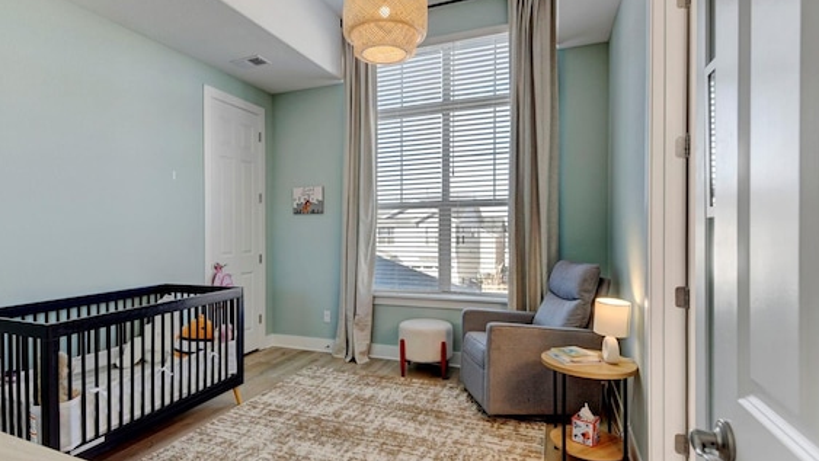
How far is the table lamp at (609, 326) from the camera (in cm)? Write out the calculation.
Edge pixels: (613, 297), (607, 363)
Real span ≈ 33.6 cm
Apparent span = sqrt((613 - 607)^2 + (363 - 297)^2) = 66 px
Focal length ≈ 440 px
Distance from the camera = focal length * real span / apparent span = 440 * 33.6 / 66 = 224.0 cm
